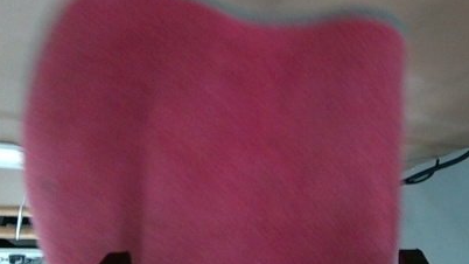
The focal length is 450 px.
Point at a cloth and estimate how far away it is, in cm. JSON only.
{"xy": [217, 146], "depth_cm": 17.4}
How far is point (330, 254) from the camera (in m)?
0.164
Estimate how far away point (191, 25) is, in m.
0.183
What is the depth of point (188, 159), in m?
0.171
